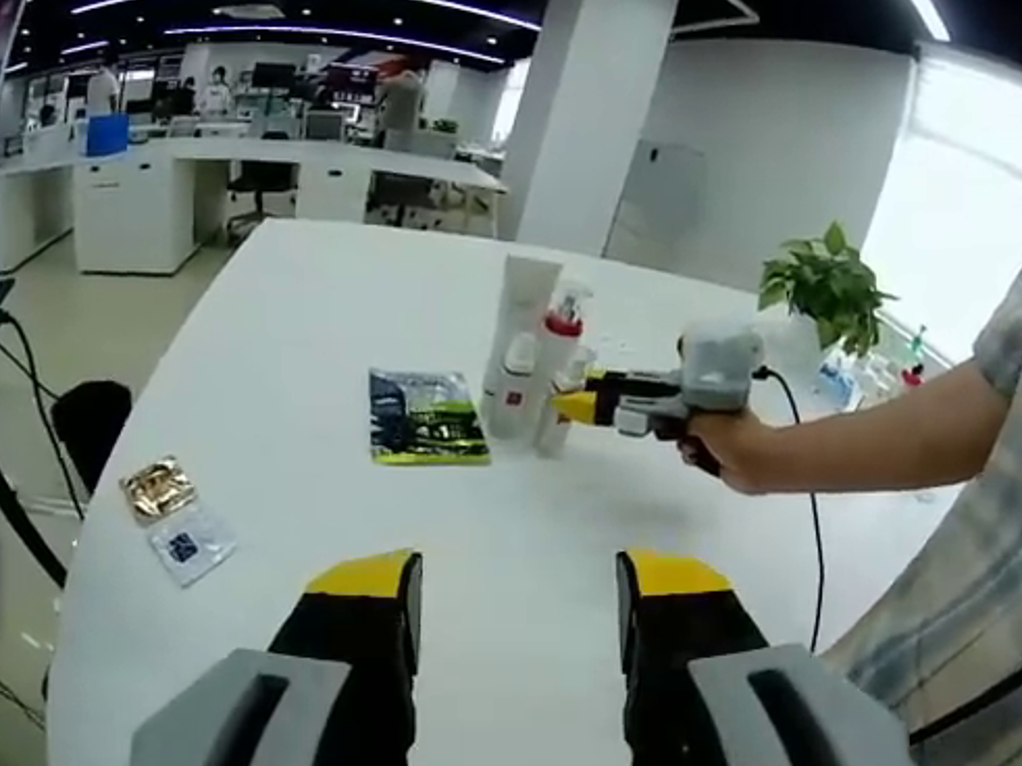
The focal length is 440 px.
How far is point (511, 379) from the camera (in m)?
0.437
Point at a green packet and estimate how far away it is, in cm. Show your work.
Location: (425, 423)
Opposite edges: (371, 416), (477, 416)
Apparent size = 477 - 371 = 106 px
Actual size ≈ 11.5 cm
Distance from the camera = focal length * actual size / apparent size = 440 * 11.5 / 106 = 47.7 cm
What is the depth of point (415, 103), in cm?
321.9
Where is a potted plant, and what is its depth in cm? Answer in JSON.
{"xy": [823, 282], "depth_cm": 85.6}
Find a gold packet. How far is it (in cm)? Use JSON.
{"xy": [157, 490], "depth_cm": 26.7}
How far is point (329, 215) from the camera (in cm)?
212.4
